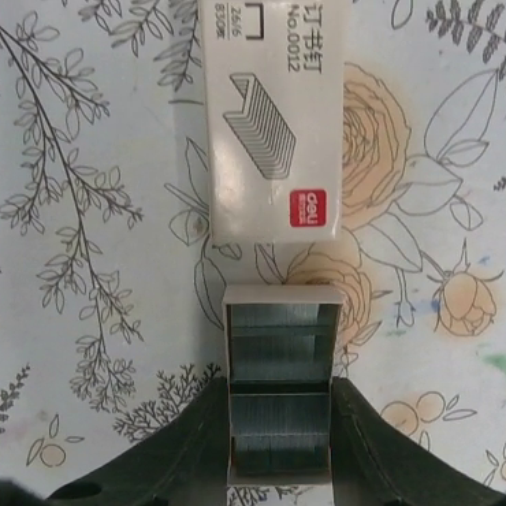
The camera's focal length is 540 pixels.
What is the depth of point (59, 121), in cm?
12.9
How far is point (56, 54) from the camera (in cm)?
12.5
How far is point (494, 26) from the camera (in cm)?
13.0
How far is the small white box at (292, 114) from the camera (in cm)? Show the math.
Real size: about 3.0 cm
Edges: (207, 114), (342, 114)
Size in the image = 342 - 207 = 135 px
Depth = focal length * real size / size in the image = 540 * 3.0 / 135 = 12.0 cm
